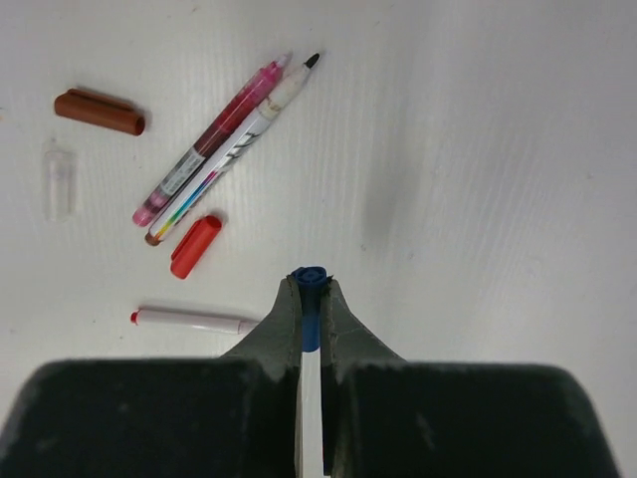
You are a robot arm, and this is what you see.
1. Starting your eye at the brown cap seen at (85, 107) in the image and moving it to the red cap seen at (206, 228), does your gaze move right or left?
Right.
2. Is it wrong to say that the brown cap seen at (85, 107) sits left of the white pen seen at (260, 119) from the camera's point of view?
No.
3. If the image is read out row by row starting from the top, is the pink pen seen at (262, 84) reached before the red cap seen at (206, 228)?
Yes.
